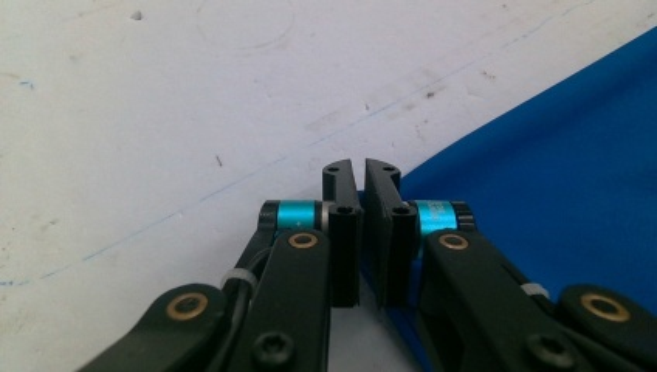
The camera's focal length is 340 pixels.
In this image, which is closer: point x=109, y=329 or the cloth at pixel x=558, y=177?
point x=109, y=329

Which one is less deep in the scene, point x=242, y=98 or point x=405, y=267?
point x=405, y=267

For point x=273, y=146 and point x=350, y=327, which is farther from the camera?
point x=273, y=146

